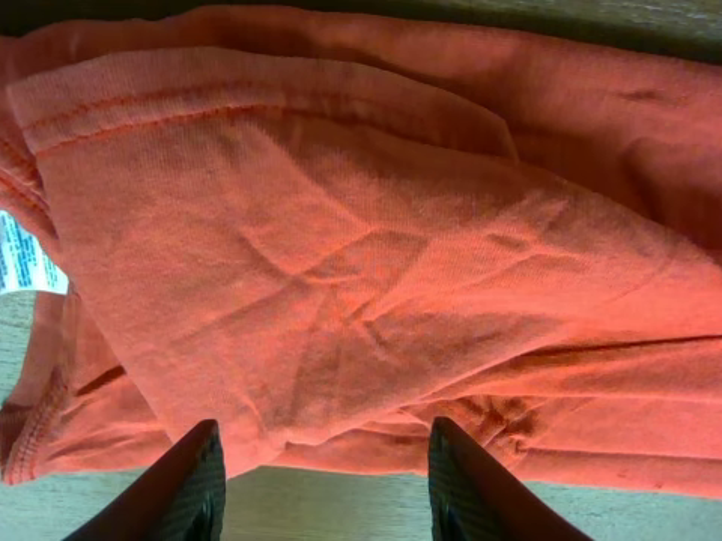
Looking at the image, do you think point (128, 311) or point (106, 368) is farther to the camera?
point (106, 368)

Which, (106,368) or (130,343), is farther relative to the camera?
(106,368)

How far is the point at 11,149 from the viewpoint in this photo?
11.0 centimetres

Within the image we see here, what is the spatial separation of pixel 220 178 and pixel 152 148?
0.016 m

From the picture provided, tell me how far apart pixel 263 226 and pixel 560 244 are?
7.2 centimetres

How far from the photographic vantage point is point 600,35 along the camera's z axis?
0.134 metres

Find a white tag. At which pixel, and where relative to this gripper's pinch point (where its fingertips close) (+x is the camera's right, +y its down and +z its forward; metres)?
(17, 256), offset (-0.101, -0.038, 0.051)

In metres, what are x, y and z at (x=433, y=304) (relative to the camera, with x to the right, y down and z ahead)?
(0.020, 0.009, 0.138)

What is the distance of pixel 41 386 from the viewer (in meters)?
0.185

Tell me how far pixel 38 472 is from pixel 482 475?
17.9cm

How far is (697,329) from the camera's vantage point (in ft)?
0.537

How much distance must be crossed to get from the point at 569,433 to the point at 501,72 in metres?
0.146

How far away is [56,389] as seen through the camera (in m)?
0.167

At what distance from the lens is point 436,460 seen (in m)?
0.089

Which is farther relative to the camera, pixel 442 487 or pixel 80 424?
pixel 80 424

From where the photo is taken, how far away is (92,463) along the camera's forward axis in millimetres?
185

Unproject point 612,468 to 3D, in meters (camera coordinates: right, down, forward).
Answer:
(0.106, 0.084, 0.212)

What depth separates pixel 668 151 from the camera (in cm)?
13.8

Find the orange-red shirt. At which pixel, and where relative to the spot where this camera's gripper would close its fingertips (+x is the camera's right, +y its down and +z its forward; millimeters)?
[418, 256], offset (21, -37, 26)
